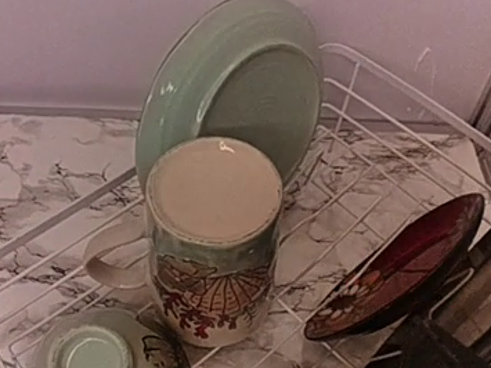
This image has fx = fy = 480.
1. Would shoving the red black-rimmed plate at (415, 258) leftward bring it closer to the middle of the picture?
yes
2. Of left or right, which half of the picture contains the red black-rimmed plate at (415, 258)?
right
